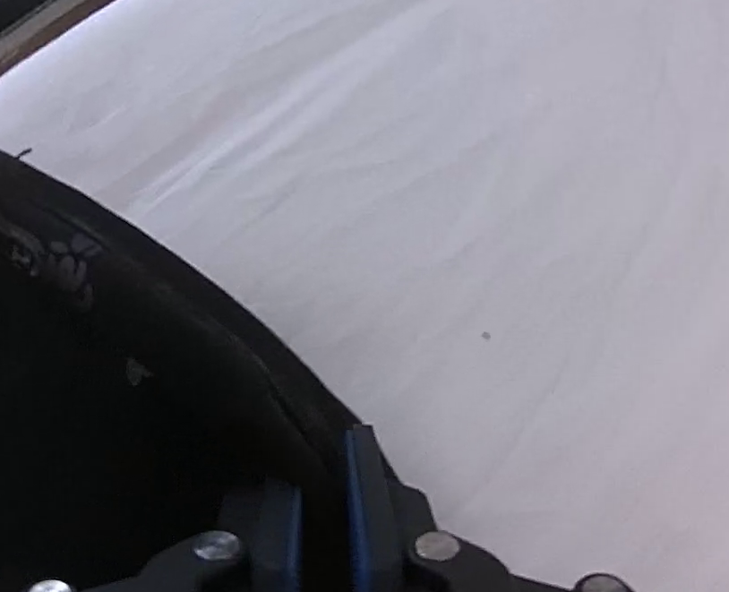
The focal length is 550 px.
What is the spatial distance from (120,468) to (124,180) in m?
0.123

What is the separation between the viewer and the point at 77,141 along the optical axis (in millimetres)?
225

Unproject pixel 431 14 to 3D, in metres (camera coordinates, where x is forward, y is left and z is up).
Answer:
(0.267, -0.038, 0.150)

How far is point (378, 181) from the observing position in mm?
224

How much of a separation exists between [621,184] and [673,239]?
3.5 centimetres

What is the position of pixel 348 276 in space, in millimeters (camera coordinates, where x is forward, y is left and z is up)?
(208, 6, 7)

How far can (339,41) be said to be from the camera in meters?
0.255

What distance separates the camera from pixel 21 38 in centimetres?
107.0

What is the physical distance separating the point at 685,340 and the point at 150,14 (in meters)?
0.312

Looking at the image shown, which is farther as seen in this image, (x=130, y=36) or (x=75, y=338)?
(x=130, y=36)

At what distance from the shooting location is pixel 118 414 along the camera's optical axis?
0.171m

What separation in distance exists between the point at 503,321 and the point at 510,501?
6.7cm

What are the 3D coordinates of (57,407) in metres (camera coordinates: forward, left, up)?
(0.169, 0.106, -0.039)

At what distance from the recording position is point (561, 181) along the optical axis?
231 mm

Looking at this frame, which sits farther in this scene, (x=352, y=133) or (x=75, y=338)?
(x=352, y=133)

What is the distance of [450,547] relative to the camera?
0.079 m

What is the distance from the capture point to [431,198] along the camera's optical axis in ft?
0.730

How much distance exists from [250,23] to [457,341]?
19.1cm

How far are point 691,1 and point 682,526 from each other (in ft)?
1.118

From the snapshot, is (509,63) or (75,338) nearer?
(75,338)

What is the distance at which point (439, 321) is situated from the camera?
203mm
